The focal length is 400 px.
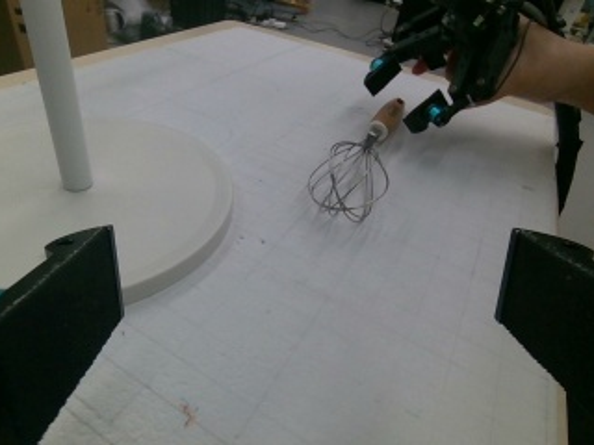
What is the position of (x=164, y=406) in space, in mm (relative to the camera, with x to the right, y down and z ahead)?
(-58, 80, 170)

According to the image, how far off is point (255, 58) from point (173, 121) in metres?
0.24

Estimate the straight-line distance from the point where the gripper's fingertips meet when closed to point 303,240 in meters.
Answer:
0.16

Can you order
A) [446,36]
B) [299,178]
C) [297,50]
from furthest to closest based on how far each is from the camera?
[297,50]
[446,36]
[299,178]

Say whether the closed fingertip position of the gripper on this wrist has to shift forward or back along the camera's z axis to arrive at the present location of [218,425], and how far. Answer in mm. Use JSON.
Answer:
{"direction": "forward", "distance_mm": 54}

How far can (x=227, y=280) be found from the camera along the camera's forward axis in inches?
9.18

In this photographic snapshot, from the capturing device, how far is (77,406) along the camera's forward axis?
162 millimetres

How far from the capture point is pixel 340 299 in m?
0.24

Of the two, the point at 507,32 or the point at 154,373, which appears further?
the point at 507,32

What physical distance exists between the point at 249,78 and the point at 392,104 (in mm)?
184

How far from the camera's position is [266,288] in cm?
23.5

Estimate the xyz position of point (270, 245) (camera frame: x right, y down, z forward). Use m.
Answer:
(-0.018, 0.015, 0.264)

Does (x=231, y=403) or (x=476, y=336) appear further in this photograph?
(x=476, y=336)

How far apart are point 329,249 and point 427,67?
263 mm

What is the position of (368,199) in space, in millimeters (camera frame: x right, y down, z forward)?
(57, -19, 330)

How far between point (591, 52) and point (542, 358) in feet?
1.36

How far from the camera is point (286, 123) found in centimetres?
41.9

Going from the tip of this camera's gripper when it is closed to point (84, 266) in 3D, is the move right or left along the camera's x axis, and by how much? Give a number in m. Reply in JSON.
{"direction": "left", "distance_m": 0.043}

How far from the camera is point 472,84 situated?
37.4cm

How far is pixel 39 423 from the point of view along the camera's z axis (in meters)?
0.06

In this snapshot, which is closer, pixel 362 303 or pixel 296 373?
pixel 296 373

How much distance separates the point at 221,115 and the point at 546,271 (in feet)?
1.21

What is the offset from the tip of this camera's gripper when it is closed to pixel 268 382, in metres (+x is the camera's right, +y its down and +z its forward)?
(-0.015, 0.068, 0.075)

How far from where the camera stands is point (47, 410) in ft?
0.21

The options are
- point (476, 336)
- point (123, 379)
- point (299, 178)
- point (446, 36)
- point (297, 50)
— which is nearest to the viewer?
point (123, 379)

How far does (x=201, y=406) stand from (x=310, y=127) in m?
0.31

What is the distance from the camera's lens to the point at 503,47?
0.36 metres
